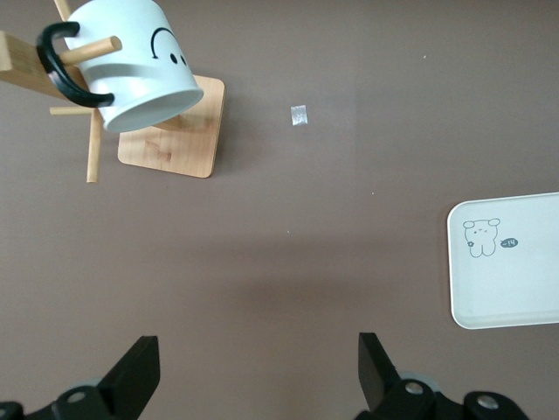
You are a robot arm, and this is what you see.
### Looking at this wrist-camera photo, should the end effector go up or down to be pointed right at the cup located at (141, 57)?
up

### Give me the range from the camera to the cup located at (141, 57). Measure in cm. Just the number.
27.7

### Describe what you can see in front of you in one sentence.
A white mug with a simple face drawn on it hangs upside down on a wooden rack, with a white tray to the right on a brown surface and two black gripper fingers at the bottom.

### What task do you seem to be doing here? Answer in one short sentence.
I seem to be moving a mug between the wooden rack and the table or tray.

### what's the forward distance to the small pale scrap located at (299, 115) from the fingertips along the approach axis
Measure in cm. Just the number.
39.9

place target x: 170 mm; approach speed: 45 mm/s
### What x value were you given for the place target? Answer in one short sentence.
The place target's x value is 170 mm.

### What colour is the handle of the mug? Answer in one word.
Black

